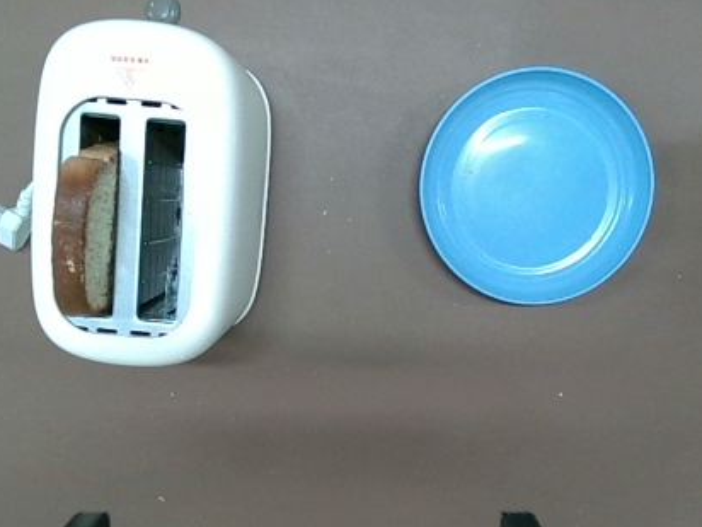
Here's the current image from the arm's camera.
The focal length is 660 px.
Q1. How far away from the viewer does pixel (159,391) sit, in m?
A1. It's 0.593 metres away.

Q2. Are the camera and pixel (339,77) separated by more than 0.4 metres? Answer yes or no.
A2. yes

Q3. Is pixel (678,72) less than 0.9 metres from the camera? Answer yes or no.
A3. yes

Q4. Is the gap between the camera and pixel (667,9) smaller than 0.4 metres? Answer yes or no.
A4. no

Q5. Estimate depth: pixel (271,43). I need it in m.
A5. Roughly 0.562 metres from the viewpoint.

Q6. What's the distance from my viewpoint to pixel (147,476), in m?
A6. Its depth is about 0.602 metres.

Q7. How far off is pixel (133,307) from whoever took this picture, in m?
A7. Roughly 0.424 metres.

